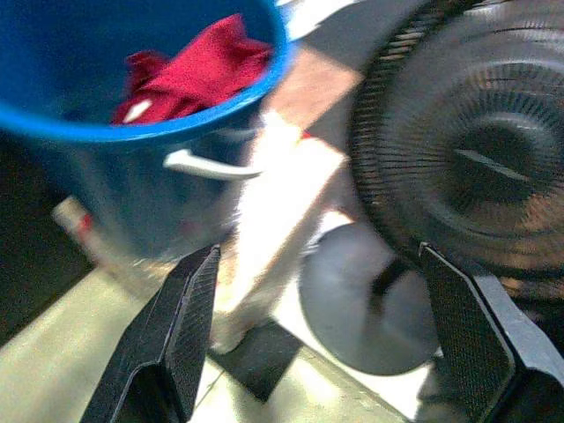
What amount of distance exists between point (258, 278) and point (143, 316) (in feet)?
1.52

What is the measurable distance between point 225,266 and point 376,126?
0.29 m

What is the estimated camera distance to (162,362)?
0.216 ft

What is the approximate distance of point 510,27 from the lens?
31.1 centimetres

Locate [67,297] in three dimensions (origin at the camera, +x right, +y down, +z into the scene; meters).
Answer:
(-0.442, 0.181, 0.742)

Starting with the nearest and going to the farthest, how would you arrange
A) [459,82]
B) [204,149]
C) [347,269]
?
[204,149]
[459,82]
[347,269]

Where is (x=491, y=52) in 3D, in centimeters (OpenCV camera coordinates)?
(19.2, -14.4, 32.7)

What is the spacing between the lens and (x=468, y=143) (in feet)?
1.19

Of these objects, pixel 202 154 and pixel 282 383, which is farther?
pixel 282 383

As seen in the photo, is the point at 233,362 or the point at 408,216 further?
the point at 233,362

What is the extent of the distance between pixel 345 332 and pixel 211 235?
0.38 m

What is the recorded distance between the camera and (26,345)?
2.257 feet

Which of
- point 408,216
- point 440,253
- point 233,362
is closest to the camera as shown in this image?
point 440,253

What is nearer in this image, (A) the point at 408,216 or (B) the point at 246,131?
(B) the point at 246,131

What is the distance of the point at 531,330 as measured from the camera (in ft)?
0.23

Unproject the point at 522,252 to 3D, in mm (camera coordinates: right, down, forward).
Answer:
(258, 45, 383)

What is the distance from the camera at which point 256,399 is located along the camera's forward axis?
0.69 meters

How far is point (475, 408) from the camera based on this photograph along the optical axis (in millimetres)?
77

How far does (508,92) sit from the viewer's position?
33.0 cm

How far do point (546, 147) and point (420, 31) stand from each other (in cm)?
16.2

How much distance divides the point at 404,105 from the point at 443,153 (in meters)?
0.07

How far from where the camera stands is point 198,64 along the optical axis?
0.38 metres

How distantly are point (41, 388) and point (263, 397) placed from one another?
0.40 metres
